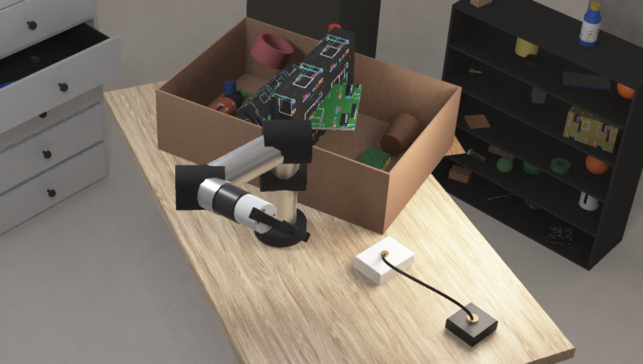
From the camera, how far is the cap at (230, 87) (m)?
2.83 m

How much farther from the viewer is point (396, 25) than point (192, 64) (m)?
2.35 m

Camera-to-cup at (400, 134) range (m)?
2.72 m

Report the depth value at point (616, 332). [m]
3.66 m

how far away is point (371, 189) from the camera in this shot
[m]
2.48 m

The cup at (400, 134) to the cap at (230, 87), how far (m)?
0.45 m

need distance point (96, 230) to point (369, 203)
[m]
1.65 m

